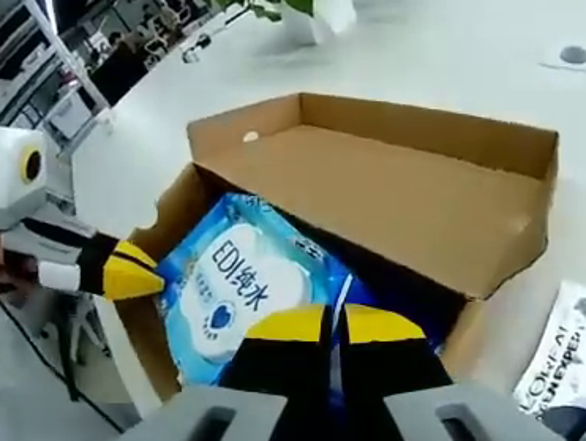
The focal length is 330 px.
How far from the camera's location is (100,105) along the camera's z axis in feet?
5.888

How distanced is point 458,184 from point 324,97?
0.640 feet

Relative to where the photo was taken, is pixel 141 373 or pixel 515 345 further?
pixel 141 373

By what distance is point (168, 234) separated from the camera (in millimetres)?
334

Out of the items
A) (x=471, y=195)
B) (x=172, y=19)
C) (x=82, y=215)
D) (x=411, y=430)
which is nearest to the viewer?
(x=411, y=430)

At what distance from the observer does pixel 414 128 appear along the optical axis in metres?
0.278

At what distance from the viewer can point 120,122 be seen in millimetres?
1068

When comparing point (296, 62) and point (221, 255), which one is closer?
point (221, 255)

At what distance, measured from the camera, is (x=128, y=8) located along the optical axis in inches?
187.87

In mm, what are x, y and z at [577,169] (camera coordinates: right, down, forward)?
(232, -30, 199)

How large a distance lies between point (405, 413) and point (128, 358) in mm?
394

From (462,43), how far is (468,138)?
0.228m

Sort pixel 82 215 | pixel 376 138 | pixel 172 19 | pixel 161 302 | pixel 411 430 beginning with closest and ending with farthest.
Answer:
pixel 411 430
pixel 161 302
pixel 376 138
pixel 82 215
pixel 172 19

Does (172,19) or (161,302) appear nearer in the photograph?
(161,302)

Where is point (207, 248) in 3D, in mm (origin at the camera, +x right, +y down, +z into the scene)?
(-58, 21, 224)

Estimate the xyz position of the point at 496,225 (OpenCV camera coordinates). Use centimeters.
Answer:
(11.7, 0.7, 16.9)

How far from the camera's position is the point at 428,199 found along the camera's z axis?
0.206 m

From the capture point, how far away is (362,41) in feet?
1.637

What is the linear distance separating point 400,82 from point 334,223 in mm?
277

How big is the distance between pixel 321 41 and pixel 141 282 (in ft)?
1.799

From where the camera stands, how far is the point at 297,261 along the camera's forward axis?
16.6 centimetres

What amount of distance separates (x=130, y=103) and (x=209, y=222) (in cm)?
120.9

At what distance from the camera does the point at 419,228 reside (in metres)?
0.181
